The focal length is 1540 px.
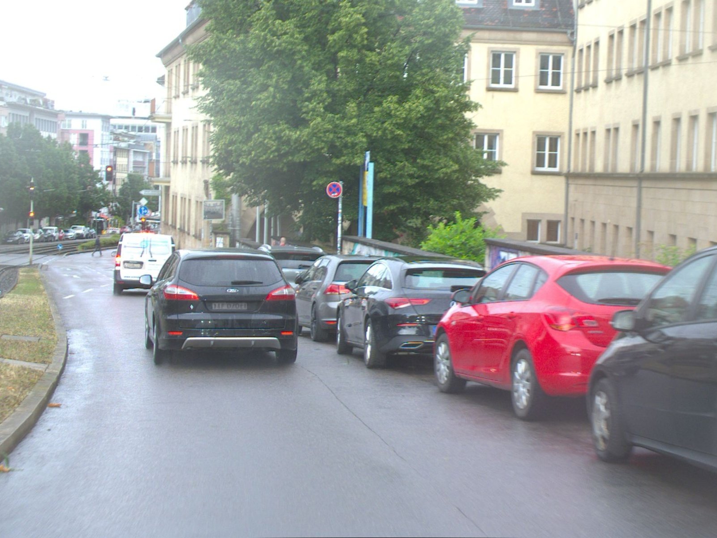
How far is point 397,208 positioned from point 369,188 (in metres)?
1.98

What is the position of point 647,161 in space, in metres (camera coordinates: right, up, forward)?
(11.02, 4.07, 58.45)

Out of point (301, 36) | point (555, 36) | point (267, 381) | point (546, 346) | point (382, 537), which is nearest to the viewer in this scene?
point (382, 537)

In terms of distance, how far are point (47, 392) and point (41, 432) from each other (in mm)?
2534

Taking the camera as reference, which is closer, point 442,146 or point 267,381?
point 267,381

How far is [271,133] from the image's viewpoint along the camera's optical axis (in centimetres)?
4500

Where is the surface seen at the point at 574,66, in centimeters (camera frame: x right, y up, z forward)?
(1023, 955, 7264)

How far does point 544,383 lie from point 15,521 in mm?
5870

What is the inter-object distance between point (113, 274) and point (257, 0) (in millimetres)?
11522

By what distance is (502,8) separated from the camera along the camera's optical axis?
239 ft

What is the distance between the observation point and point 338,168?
45441 millimetres

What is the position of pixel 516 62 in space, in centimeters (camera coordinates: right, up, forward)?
(750, 971, 7259)

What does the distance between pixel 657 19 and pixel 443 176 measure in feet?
47.8

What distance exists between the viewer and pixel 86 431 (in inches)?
513

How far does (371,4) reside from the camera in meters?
49.4

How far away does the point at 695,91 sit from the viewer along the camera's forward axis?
50424 millimetres

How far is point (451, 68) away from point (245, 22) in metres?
7.18

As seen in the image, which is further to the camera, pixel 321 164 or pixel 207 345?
pixel 321 164

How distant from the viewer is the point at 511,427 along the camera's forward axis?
13.4 meters

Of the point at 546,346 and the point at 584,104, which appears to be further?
the point at 584,104

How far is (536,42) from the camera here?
237 ft

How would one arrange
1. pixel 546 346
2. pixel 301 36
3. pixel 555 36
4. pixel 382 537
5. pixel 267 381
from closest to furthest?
pixel 382 537
pixel 546 346
pixel 267 381
pixel 301 36
pixel 555 36

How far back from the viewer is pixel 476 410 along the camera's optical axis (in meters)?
14.5
